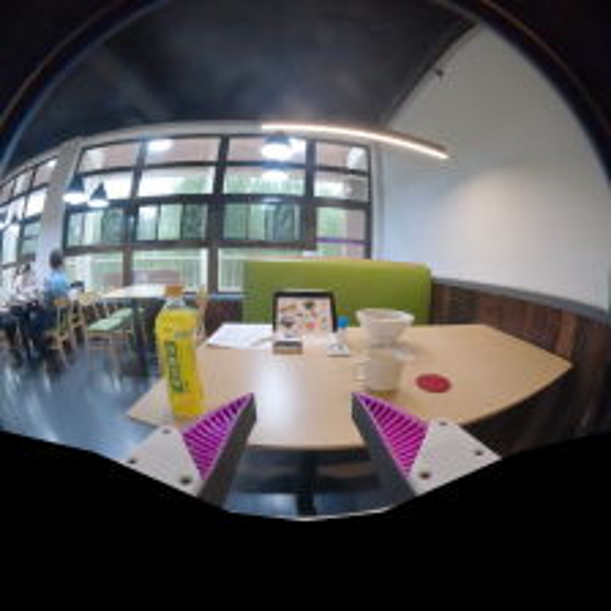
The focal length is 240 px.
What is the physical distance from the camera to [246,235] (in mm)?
3212

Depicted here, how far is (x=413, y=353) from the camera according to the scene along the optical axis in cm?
69.8

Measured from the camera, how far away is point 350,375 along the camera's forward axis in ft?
1.81

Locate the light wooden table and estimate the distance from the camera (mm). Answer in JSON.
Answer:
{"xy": [287, 391], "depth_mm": 464}

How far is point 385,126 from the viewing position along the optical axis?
8.220 ft

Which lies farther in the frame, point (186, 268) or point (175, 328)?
point (186, 268)

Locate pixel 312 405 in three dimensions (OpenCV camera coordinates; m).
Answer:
(0.010, 0.188, 0.417)

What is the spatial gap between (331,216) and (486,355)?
313.2 cm

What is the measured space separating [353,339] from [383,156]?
10.449 feet

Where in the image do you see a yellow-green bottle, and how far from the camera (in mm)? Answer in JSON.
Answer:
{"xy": [178, 355], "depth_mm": 325}

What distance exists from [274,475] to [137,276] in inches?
123.91

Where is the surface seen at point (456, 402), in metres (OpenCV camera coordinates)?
(0.311, 0.204, 0.390)

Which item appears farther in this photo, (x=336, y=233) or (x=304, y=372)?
(x=336, y=233)

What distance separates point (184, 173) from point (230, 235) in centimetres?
123.0

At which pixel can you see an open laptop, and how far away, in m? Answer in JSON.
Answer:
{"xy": [304, 315], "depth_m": 0.950}

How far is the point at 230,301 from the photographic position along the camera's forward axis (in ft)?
9.49

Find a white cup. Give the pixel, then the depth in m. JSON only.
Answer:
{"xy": [383, 372], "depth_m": 0.456}

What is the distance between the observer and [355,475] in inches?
39.62

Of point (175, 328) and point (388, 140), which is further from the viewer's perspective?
point (388, 140)

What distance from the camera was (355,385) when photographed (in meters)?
0.49

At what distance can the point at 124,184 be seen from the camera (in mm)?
2331
